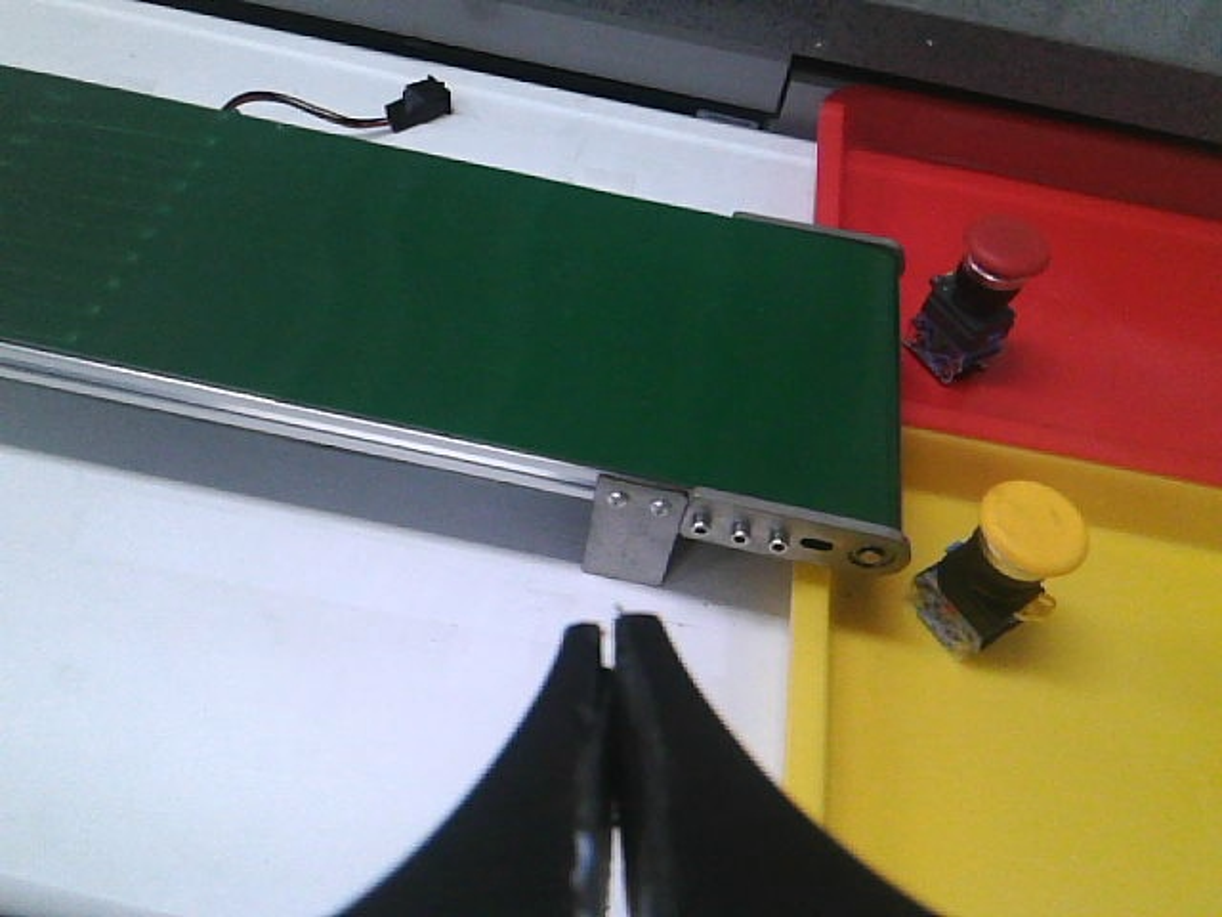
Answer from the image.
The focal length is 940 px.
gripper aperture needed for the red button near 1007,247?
roughly 3.5 centimetres
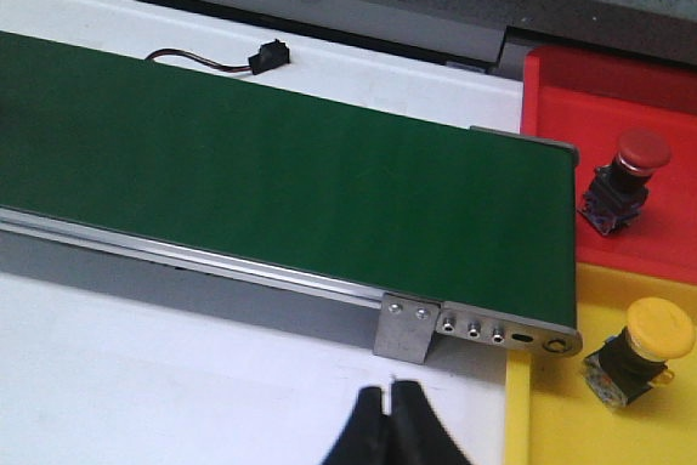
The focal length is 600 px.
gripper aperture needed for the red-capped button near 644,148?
roughly 3.5 centimetres
